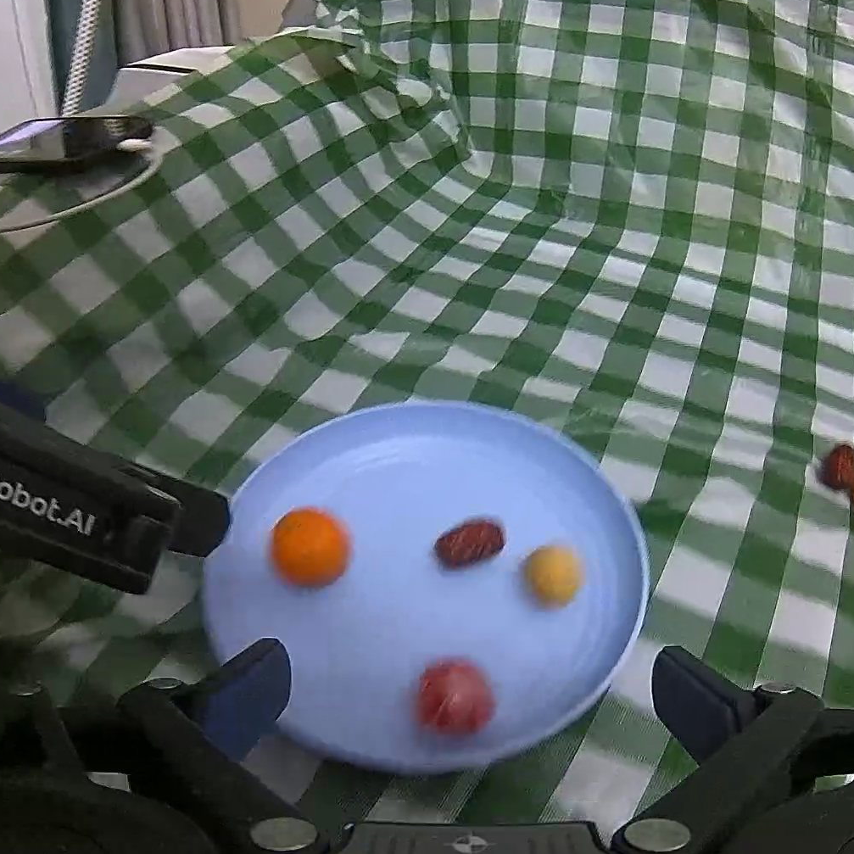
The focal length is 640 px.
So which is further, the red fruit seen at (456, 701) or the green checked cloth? The green checked cloth
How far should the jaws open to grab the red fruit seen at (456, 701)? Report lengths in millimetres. 30 mm
